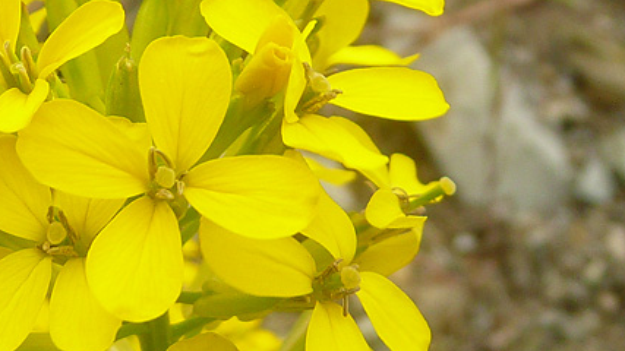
Operator: To pick up the pebble at (492, 132), how wide is it across? A rough figure will do.
Robot: Somewhere near 19 mm.
Operator: To pick up the yellow flower at (161, 173), how wide is it across? A rough figure will do.
Robot: Somewhere near 18 mm.
Operator: Which one is more distant from the lens: the yellow flower at (161, 173) or the pebble at (492, 132)?
Robot: That's the pebble.
Operator: how far apart the pebble at (492, 132) and the yellow flower at (161, 173)
A rough figure will do.
Robot: Approximately 189 mm.
